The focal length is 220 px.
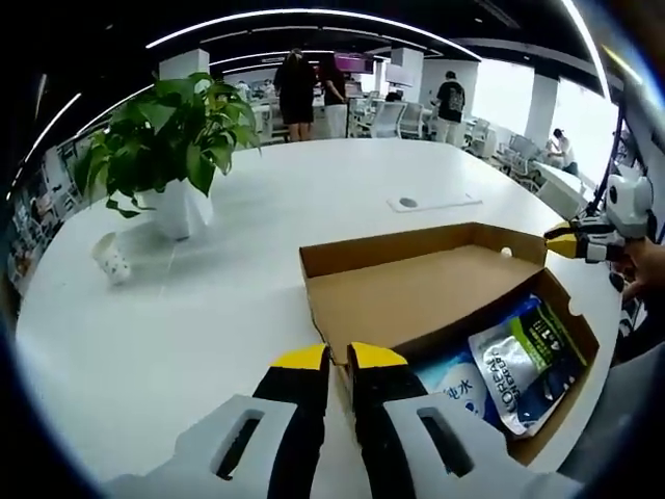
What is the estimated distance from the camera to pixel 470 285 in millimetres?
209

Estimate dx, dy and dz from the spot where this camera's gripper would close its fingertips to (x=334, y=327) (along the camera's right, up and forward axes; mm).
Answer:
(-3, -19, 55)

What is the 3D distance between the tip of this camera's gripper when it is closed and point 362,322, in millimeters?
60

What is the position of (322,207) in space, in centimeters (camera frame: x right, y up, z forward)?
(-3.6, 8.1, 44.2)

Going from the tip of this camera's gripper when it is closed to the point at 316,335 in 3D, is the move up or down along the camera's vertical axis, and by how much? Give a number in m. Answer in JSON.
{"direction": "down", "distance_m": 0.051}

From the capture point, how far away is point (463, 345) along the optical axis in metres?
0.186

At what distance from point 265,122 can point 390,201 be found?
9.955ft

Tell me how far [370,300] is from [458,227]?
8.43 inches

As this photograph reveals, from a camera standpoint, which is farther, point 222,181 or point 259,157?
point 259,157

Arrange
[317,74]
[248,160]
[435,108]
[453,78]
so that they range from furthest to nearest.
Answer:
[435,108] → [453,78] → [317,74] → [248,160]

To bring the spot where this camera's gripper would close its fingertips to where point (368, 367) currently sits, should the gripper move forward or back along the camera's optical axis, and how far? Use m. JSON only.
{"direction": "back", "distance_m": 0.043}

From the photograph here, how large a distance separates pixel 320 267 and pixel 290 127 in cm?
267.8

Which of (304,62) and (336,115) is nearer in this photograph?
(304,62)

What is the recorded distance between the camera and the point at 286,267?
0.316 meters

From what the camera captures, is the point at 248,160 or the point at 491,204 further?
the point at 248,160

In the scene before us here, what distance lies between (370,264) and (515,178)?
13.272 feet

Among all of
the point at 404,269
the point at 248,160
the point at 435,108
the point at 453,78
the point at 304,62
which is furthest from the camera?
the point at 435,108

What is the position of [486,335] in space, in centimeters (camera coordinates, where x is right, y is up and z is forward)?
(14.5, -8.7, 17.0)

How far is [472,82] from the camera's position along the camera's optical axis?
3658 millimetres

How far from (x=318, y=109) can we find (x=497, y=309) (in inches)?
120.19

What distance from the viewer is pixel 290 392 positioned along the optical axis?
2.62 inches

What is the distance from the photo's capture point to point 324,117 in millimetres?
2576

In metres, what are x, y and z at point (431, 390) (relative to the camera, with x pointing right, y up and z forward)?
(0.084, -0.131, 0.157)

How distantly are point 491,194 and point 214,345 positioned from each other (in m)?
0.773

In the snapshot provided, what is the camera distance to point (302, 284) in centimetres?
29.4

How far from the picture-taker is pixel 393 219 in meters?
0.417

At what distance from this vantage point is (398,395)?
6.2 cm
